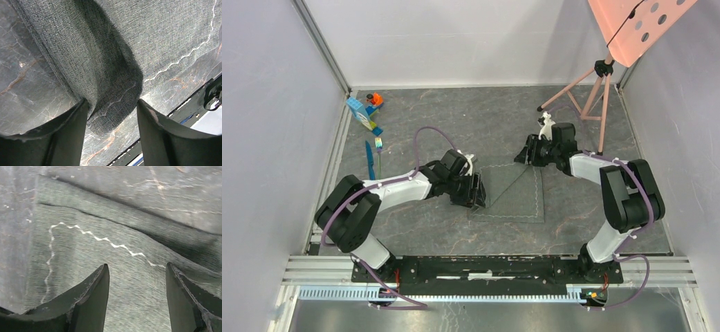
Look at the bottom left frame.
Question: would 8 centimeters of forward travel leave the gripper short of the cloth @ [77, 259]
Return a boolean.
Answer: false

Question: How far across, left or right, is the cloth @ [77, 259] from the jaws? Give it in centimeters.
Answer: 6.6 left

